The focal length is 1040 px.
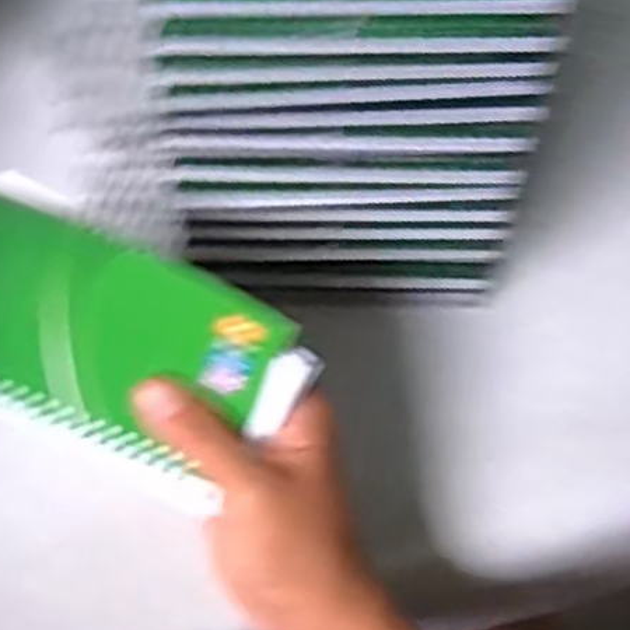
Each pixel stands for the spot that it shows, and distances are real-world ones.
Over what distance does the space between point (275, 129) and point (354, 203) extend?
0.177 ft

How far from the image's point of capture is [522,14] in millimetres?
333

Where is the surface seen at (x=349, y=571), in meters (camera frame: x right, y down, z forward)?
(0.011, 0.084, 0.356)

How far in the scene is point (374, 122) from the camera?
1.202ft

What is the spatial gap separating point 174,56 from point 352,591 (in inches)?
7.34

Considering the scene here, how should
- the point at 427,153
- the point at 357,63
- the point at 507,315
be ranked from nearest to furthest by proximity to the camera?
the point at 357,63 → the point at 427,153 → the point at 507,315

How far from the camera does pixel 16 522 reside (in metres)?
0.407

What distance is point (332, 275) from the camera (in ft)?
1.478

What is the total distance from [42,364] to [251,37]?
14.2 cm

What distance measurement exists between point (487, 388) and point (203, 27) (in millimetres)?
200

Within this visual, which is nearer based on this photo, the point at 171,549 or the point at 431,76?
the point at 431,76

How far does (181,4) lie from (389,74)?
0.075 m

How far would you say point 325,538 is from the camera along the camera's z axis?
13.90 inches

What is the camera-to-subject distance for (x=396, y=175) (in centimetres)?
39.5

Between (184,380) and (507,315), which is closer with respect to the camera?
(184,380)

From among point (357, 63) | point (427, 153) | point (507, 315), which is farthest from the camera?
point (507, 315)

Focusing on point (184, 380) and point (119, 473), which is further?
point (119, 473)

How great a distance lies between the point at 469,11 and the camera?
0.332 meters

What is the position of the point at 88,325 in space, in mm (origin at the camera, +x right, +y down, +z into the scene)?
(-81, 4, 371)

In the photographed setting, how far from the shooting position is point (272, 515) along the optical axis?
1.142 ft

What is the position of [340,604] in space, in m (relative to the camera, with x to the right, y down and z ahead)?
(0.008, 0.094, 0.355)

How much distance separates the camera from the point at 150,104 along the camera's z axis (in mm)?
354

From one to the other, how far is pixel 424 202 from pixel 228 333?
0.105 m
